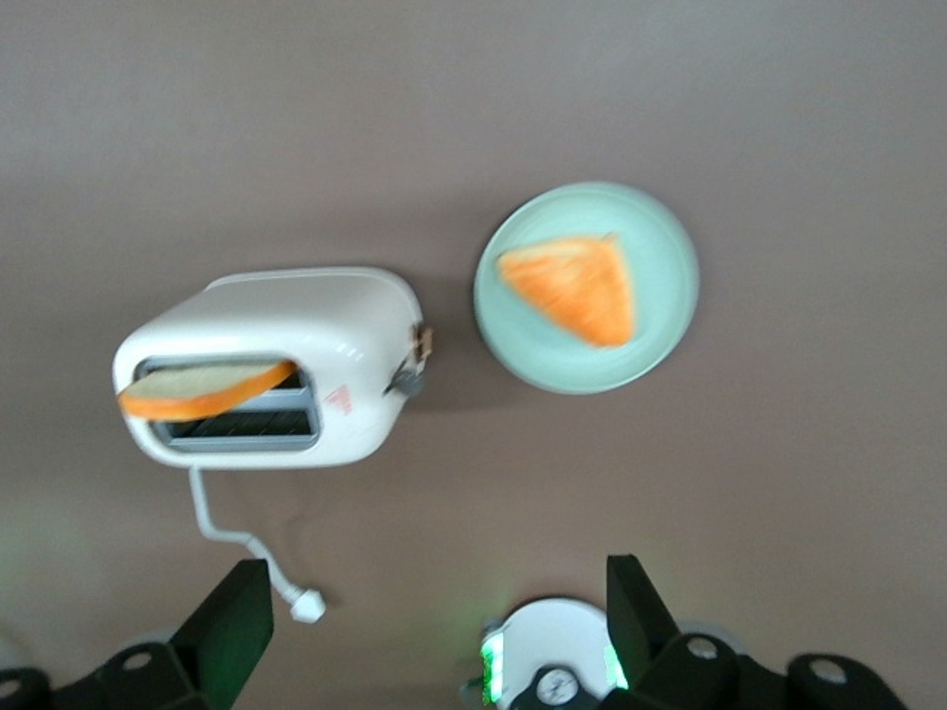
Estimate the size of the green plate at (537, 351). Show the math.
Real size ~ 20.8 cm
Edge pixels: (484, 338), (687, 237)
Size in the image = sqrt((687 - 484)**2 + (338 - 237)**2) = 227 px
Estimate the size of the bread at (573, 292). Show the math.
Real size ~ 10.0 cm
Edge pixels: (521, 297), (630, 287)
Size in the image = sqrt((630 - 521)**2 + (297 - 287)**2) = 109 px
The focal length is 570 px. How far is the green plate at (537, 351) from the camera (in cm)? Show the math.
Distance from the camera = focal length * real size / size in the image = 570 * 20.8 / 227 = 52.2 cm
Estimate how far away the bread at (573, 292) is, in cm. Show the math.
Distance from the camera = focal length * real size / size in the image = 570 * 10.0 / 109 = 52.3 cm
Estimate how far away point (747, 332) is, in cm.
55.2
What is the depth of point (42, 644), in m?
0.836
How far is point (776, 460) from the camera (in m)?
0.602
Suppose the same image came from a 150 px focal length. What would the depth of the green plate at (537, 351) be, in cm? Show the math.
Distance from the camera = focal length * real size / size in the image = 150 * 20.8 / 227 = 13.7 cm
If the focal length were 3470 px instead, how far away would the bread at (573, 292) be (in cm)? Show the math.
Distance from the camera = focal length * real size / size in the image = 3470 * 10.0 / 109 = 318.3 cm
